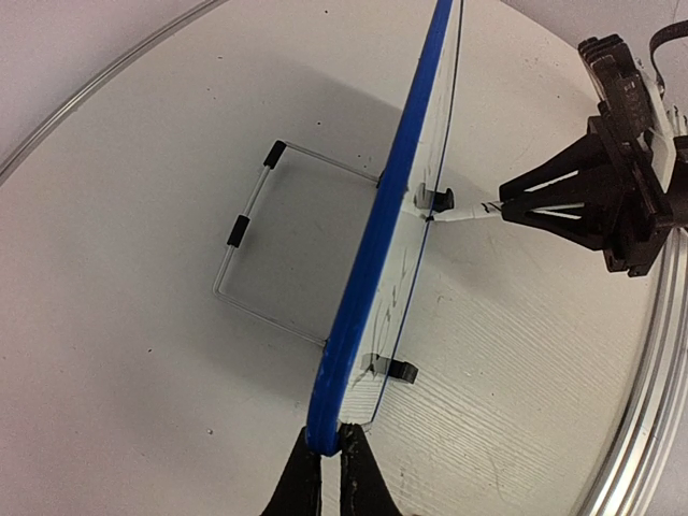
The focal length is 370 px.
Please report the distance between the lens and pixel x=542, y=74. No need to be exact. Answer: 17 inches or so.
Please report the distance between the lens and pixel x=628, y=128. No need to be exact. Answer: 5 inches or so.
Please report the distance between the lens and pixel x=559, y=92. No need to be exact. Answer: 17 inches or so.
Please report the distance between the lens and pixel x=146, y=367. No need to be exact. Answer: 10 inches or so.
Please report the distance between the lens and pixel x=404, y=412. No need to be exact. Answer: 11 inches or so.
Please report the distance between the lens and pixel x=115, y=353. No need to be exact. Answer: 10 inches or so.
